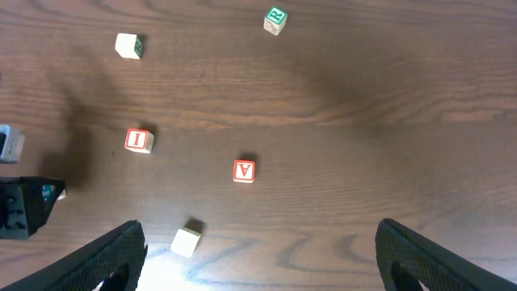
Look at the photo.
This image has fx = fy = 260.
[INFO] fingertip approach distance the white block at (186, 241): 208 millimeters
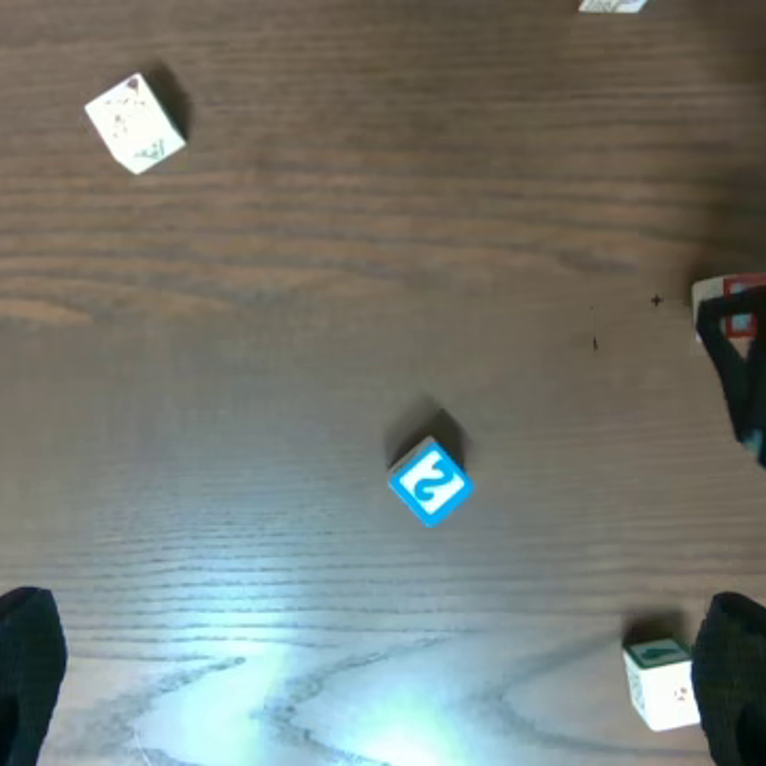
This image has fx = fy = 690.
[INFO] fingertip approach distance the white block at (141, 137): 267 millimeters
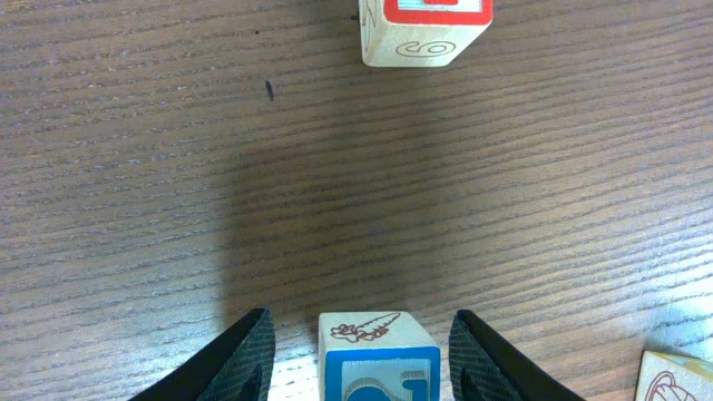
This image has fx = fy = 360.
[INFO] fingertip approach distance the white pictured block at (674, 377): 13 millimeters
